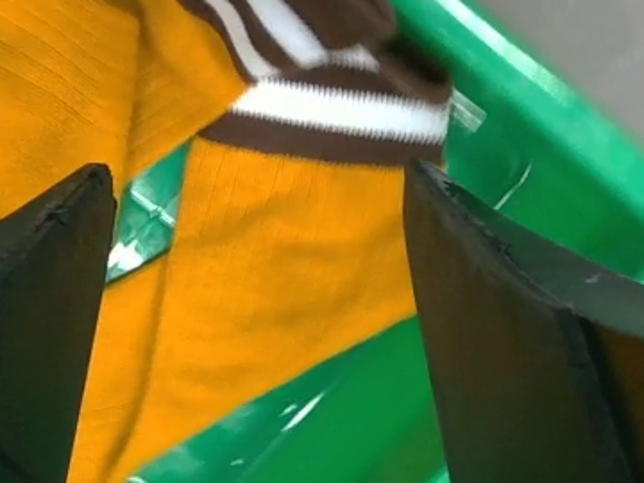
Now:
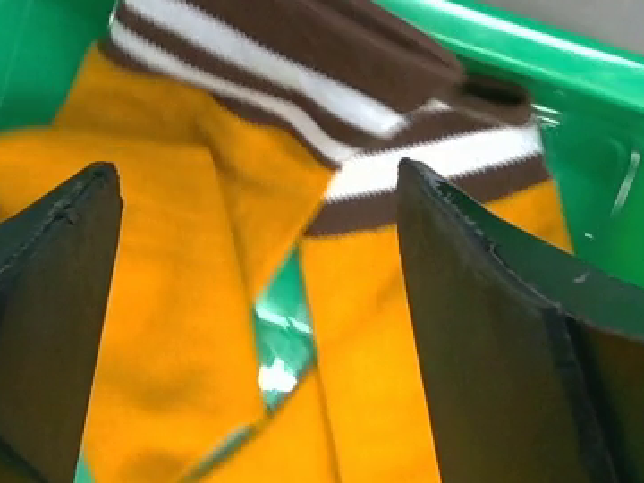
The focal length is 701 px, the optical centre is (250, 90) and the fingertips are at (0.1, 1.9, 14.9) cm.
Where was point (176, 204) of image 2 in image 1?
[89, 60]
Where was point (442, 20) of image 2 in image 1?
out of view
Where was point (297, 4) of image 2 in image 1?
out of view
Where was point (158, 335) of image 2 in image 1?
[30, 176]
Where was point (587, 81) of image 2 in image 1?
[513, 89]
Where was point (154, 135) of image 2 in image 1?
out of view
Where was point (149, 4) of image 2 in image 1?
out of view
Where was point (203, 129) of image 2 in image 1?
[140, 0]
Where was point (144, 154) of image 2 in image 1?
out of view
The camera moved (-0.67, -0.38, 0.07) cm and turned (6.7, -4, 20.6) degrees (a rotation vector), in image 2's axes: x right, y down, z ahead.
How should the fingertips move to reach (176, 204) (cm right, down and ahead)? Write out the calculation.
Match in image 1: (89, 60)
Lens distortion: small
Corrected for the turn = (89, 60) rotated by (-6.7, 4, -20.6) degrees = (152, 190)
Shift in x = 152 − 176 = -24 px
Pixels from centre = 152 − 250 = -98 px
Depth = (focal length × move right − pixels from centre × move ahead) / shift = (701 × (-0.67) − (-98) × 0.07) / (-24) = (-469.67 − (-6.86)) / (-24) = -462.81 / (-24) = 19.3 cm
Right of the camera = (x − centre x) × depth / focal length = (176 − 250) × 19.3 / 701 = -2.0 cm
Down from the camera = (y − centre y) × depth / focal length = (204 − 90) × 19.3 / 701 = 3.1 cm
Offset = (right, down, depth) − fingertips = (-2.0, 3.1, 19.3) − (0.1, 1.9, 14.9) = (-2.1, 1.2, 4.4) cm
Would the fingertips close on that exact spot? no
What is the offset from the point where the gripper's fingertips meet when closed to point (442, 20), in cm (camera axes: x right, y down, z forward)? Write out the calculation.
Match in image 1: out of view, so can't triangulate
Estimated depth ≈ 14.3 cm
Right of the camera = (x − centre x) × depth / focal length = (442 − 250) × 14.3 / 701 = 3.9 cm
Down from the camera = (y − centre y) × depth / focal length = (20 − 90) × 14.3 / 701 = -1.4 cm
Offset = (right, down, depth) − fingertips = (3.9, -1.4, 14.3) − (0.1, 1.9, 14.9) = (3.8, -3.3, -0.6) cm
Would the fingertips close on that exact spot? no
